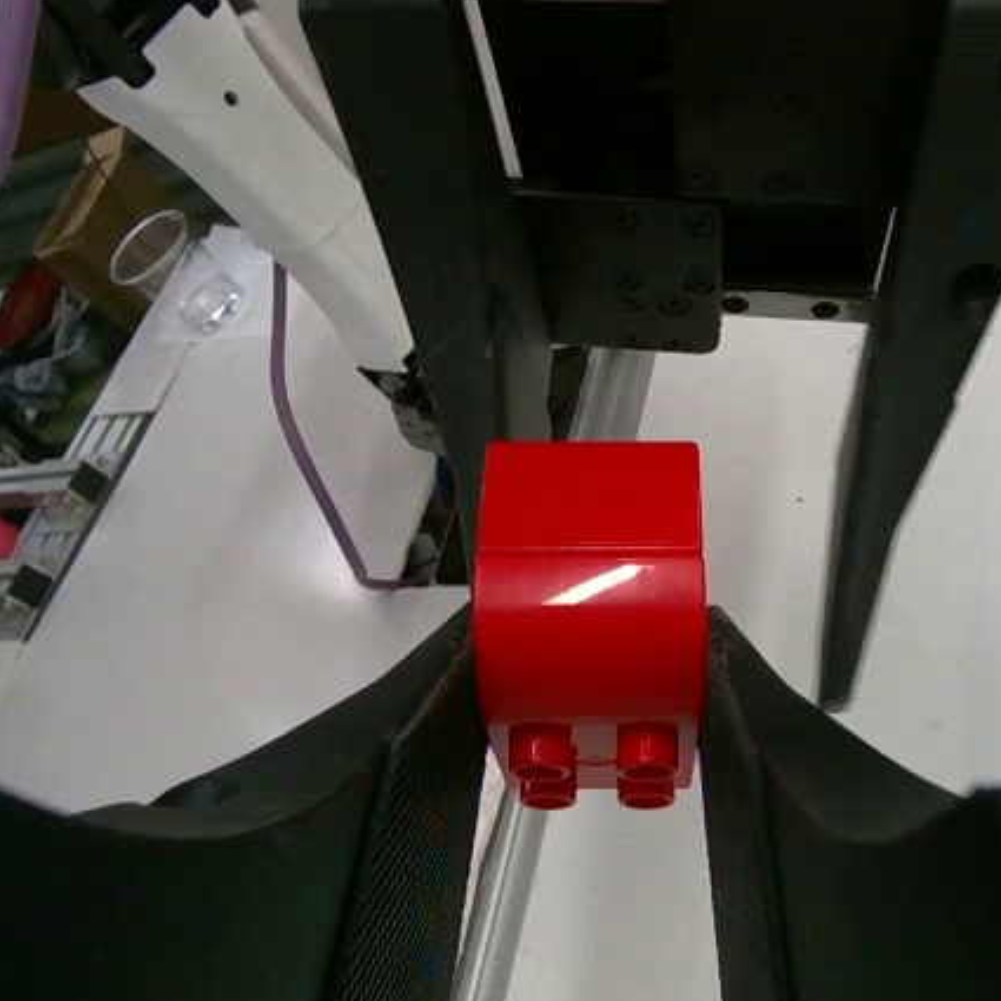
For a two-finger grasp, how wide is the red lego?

Approximately 1.2 inches.

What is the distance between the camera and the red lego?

Estimated at 4.9 inches.

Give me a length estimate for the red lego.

2.2 inches, roughly.

